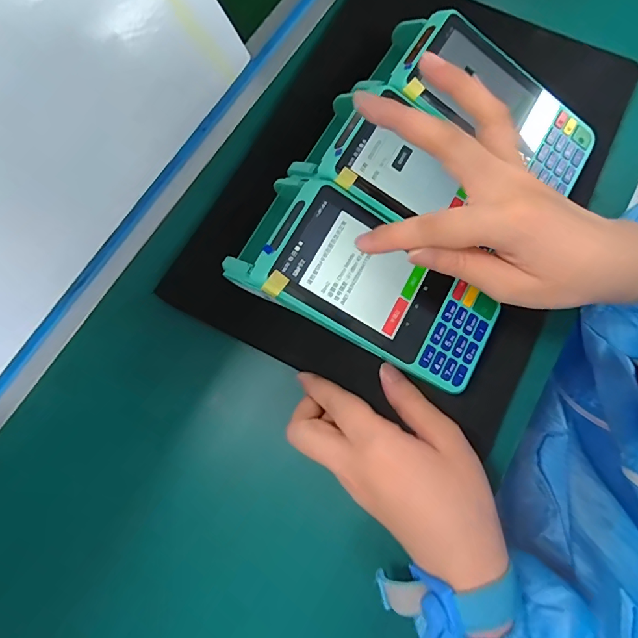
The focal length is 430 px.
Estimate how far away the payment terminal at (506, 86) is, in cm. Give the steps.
Opposite edges: (402, 44), (594, 145)
Actual size ~ 15.9 cm
Size in the image = sqrt((594 - 402)**2 + (145 - 44)**2) = 217 px
Depth = focal length * actual size / size in the image = 430 * 15.9 / 217 = 31.5 cm
